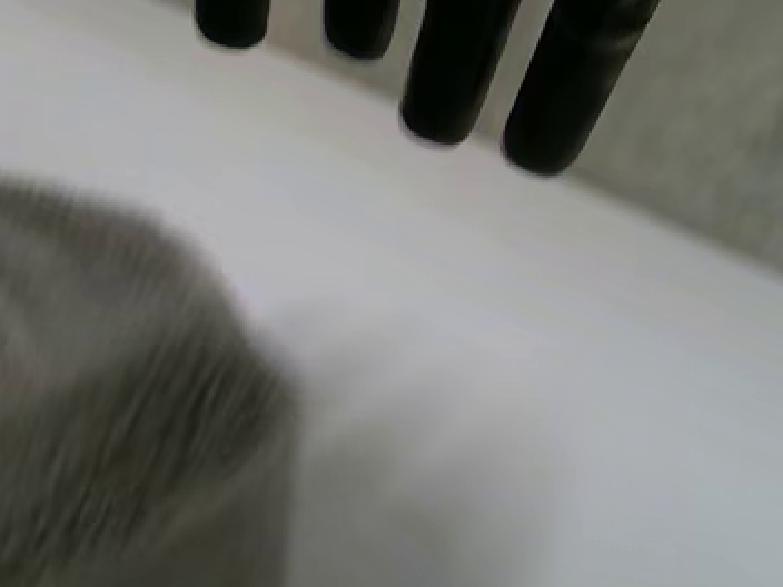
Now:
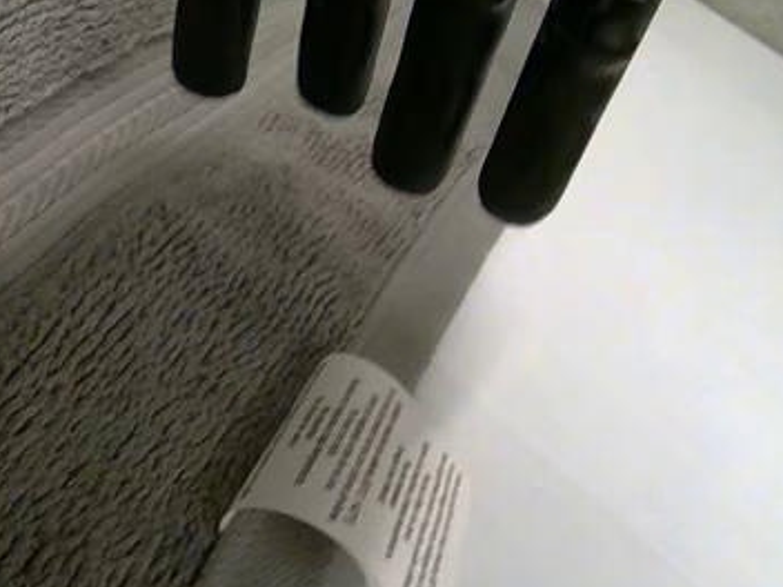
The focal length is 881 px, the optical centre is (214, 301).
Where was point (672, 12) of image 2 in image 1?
[718, 280]
